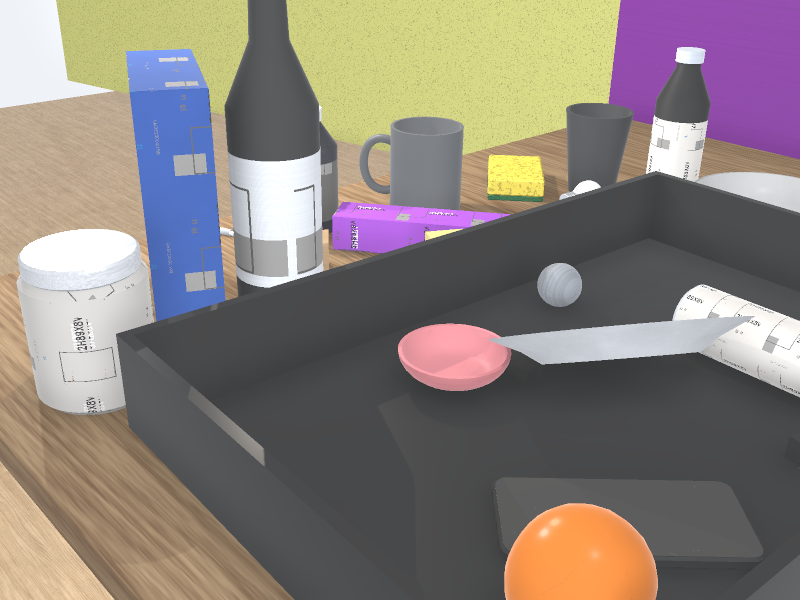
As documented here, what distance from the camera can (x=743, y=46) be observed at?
1267 mm

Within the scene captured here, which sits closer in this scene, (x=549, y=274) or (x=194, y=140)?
(x=194, y=140)

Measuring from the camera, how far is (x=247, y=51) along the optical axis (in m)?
0.691

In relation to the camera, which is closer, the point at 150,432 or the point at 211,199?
the point at 150,432

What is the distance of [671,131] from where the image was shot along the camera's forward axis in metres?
0.994

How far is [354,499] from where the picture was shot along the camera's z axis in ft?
1.828

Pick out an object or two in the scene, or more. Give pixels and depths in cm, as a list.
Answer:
- ball [559, 284]: 78.5 cm
- cup [596, 142]: 105.3 cm

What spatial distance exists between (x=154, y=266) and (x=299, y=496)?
1.013 feet

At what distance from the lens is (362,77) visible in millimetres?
4093

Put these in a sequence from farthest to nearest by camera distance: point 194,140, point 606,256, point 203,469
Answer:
1. point 606,256
2. point 194,140
3. point 203,469

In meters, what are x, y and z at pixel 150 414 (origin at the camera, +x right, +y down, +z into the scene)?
(-0.165, 0.076, 0.587)

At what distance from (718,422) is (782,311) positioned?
0.712 ft

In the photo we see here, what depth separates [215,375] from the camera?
2.143ft

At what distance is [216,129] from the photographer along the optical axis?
14.632 feet

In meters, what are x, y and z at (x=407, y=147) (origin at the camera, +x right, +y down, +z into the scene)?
(0.008, -0.166, 0.968)

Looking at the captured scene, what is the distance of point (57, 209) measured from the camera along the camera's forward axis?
3.392m

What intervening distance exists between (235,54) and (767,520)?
4.338m

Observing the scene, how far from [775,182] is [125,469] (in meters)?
0.814
